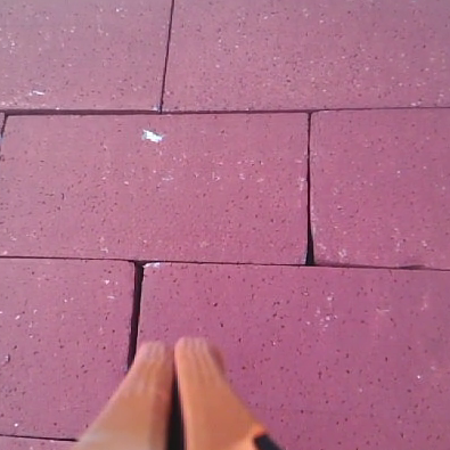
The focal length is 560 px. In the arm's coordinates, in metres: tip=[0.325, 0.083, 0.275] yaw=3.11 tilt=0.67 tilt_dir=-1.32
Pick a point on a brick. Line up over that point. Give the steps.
Brick: pixel (379, 368)
Spot straight below the gripper: (253, 394)
Offset right in the picture ≈ 0.076 m
Offset up in the picture ≈ 0.017 m
Picture right, in the arm's axes = (cos(yaw), sin(yaw)) = (cos(3.11), sin(3.11)) = (-1.000, 0.032)
Picture up, in the arm's axes = (-sin(yaw), cos(yaw)) = (-0.032, -1.000)
Move = offset right · picture right + offset up · picture up = 0.076 · (-1.000, 0.032) + 0.017 · (-0.032, -1.000) = (-0.077, -0.015) m
Target = tip + move = (0.325, 0.083) + (-0.077, -0.015) = (0.248, 0.068) m
Length of the move = √((-0.077)² + (-0.015)²) = 0.078 m
Lined up before moving (within 0.02 m)? 0.078 ≥ 0.02, so no
